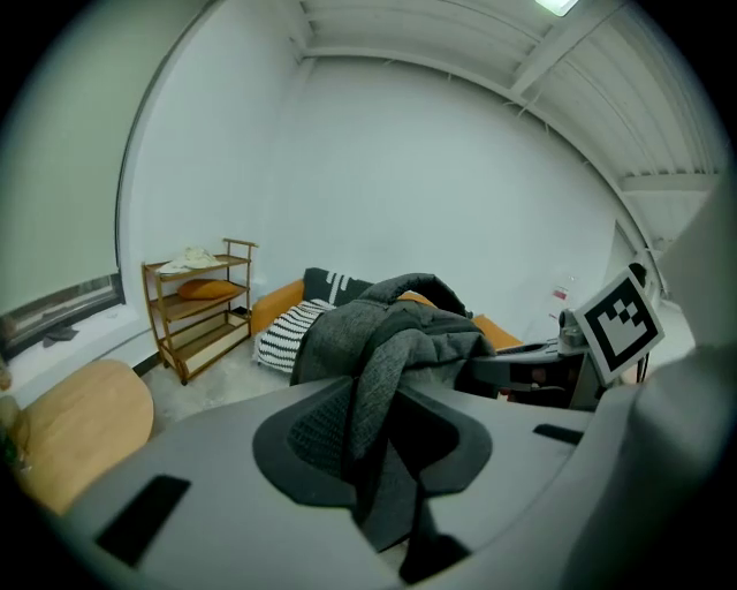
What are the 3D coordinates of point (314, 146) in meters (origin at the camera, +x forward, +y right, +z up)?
(1.395, -0.542, 1.479)

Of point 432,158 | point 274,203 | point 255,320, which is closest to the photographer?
point 255,320

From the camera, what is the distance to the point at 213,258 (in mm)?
1087

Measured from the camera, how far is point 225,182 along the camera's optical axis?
1.10 meters

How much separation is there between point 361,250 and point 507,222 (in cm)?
152.2

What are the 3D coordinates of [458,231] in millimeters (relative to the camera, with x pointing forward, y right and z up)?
(1512, 864, 608)

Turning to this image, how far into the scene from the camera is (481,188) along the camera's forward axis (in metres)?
1.38

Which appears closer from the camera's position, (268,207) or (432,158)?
(432,158)

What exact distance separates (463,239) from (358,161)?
4.112 feet

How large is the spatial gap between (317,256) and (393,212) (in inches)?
33.84

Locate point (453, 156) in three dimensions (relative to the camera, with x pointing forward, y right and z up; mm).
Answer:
(1341, 823, 1354)

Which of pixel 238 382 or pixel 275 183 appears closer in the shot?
pixel 238 382

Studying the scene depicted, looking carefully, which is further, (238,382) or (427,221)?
(427,221)

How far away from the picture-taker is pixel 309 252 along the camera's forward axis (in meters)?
1.70

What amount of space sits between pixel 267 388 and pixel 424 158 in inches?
95.28

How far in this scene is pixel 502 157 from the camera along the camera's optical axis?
4.091ft

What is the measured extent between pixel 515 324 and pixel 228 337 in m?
2.96

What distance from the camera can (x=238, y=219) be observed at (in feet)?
4.67

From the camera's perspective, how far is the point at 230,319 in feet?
5.28

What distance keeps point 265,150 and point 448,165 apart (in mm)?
1877

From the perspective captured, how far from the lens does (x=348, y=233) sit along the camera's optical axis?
1.62 m

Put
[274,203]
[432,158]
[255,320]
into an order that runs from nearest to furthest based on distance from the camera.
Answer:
[255,320] → [432,158] → [274,203]

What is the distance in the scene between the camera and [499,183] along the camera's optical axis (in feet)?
4.37
